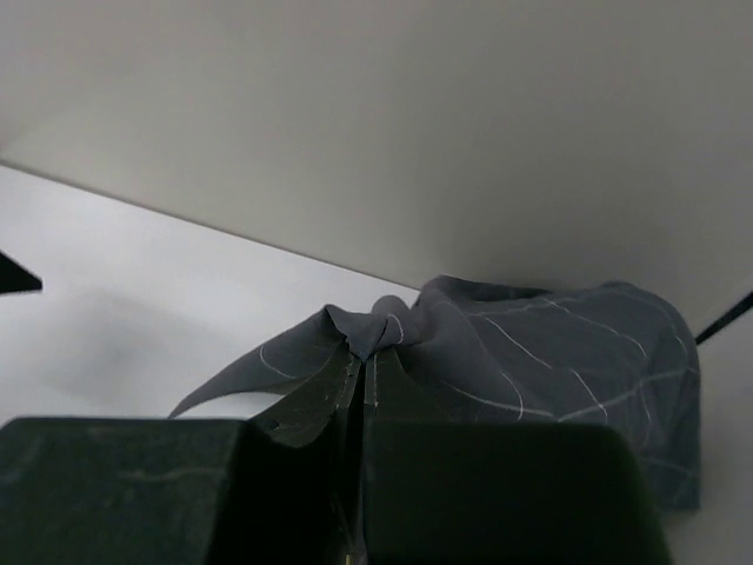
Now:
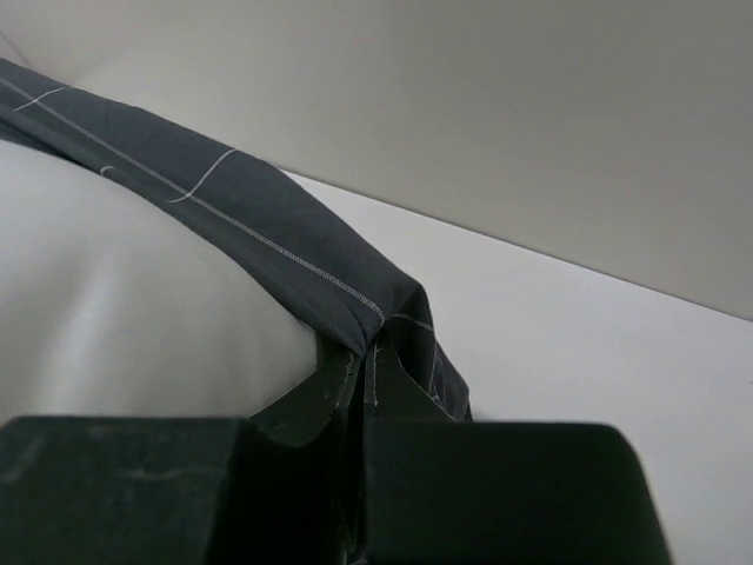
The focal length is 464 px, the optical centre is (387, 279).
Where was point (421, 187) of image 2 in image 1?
[367, 256]
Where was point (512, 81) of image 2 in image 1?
[443, 194]
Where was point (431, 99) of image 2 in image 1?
[383, 199]
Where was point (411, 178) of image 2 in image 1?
[359, 249]
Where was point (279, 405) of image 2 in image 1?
on the gripper
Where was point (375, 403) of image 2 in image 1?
on the gripper
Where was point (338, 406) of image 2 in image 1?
on the gripper
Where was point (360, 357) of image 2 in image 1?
on the gripper
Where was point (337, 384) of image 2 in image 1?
on the gripper
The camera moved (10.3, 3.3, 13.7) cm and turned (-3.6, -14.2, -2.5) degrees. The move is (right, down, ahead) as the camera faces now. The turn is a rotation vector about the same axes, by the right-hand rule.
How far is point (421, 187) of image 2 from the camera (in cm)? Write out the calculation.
Match in image 1: (367, 256)
Lens distortion: small
With the camera's turn undone = (367, 256) rotated by (3.6, 14.2, 2.5) degrees = (485, 227)
Parallax in x = 485 - 421 = 64 px
Pixels from centre = 485 - 387 = 98 px
Depth = (focal length × move right - pixels from centre × move ahead) / parallax = (464 × 10.3 - 98 × 13.7) / 64 = (4779.2 - 1342.6) / 64 = 3436.6 / 64 = 53.7 cm
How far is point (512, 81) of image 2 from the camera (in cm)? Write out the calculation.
Match in image 1: (443, 194)
Lens distortion: small
With the camera's turn undone = (443, 194) rotated by (3.6, 14.2, 2.5) degrees = (572, 162)
Parallax in y = 162 - 81 = 81 px
Pixels from centre = 162 - 279 = -117 px
Depth = (focal length × move down - pixels from centre × move ahead) / parallax = (464 × 3.3 - (-117) × 13.7) / 81 = (1531.2 - (-1602.9)) / 81 = 3134.1 / 81 = 38.7 cm
